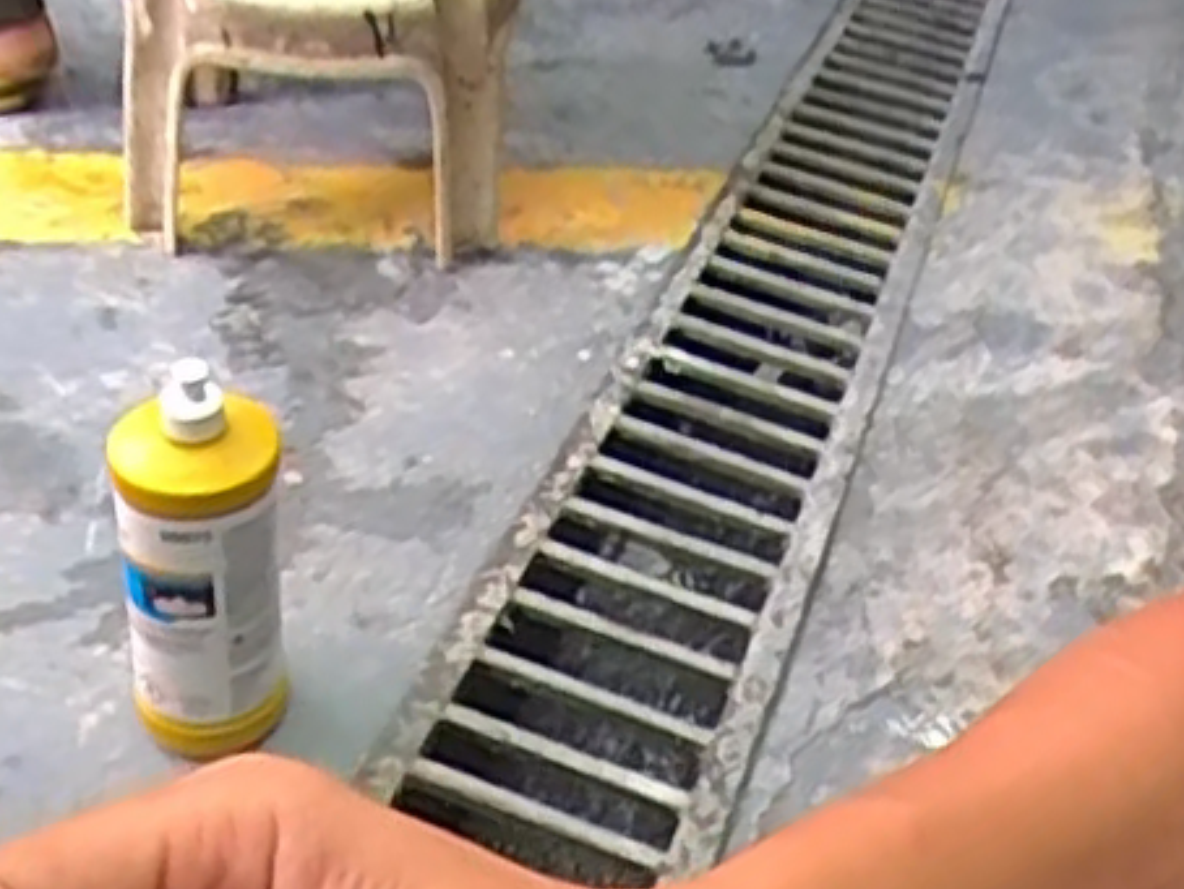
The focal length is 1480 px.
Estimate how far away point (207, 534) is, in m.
0.758
